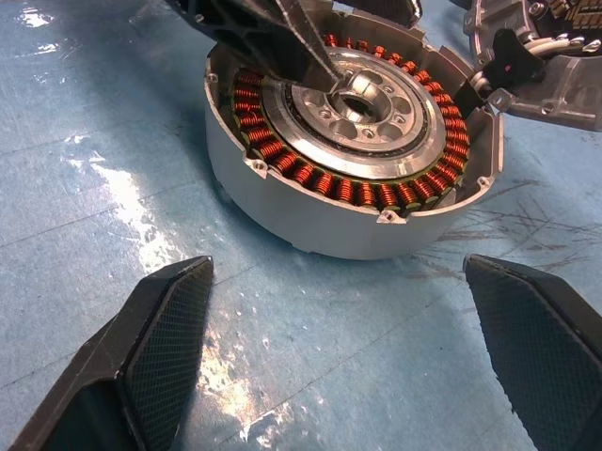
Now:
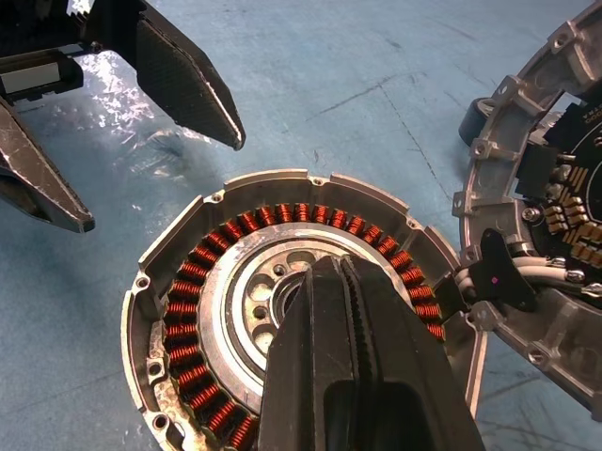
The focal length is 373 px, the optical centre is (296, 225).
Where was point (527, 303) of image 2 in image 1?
[537, 73]
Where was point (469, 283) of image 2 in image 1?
[484, 81]
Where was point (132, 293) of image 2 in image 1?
[207, 83]
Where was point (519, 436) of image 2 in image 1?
[519, 218]
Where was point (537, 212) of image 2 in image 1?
[541, 6]
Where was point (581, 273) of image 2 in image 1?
[581, 39]
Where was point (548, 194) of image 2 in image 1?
out of view
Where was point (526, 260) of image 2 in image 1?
[534, 43]
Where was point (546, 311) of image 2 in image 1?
[554, 75]
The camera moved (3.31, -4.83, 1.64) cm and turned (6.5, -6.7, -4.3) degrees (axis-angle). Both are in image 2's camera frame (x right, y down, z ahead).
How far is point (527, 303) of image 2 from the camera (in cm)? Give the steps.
Match in image 1: (537, 73)
Lens distortion: small
With the camera's turn undone = (537, 73) rotated by (-6.5, 6.7, 4.3) degrees = (603, 130)
Disparity in y = 130 - 303 = -173 px
Pixels from centre = 130 - 225 = -95 px
Depth = (focal length · move down - pixels from centre · move ahead) / disparity = (373 · (-4.83) - (-95) · 1.64) / (-173) = (-1801.59 - (-155.8)) / (-173) = -1645.79 / (-173) = 9.5 cm
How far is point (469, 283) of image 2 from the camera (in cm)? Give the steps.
Match in image 1: (484, 81)
Lens distortion: small
With the camera's turn undone = (484, 81) rotated by (-6.5, 6.7, 4.3) degrees = (544, 136)
Disparity in y = 136 - 283 = -147 px
Pixels from centre = 136 - 225 = -89 px
Depth = (focal length · move down - pixels from centre · move ahead) / disparity = (373 · (-4.83) - (-89) · 1.64) / (-147) = (-1801.59 - (-145.96)) / (-147) = -1655.63 / (-147) = 11.3 cm
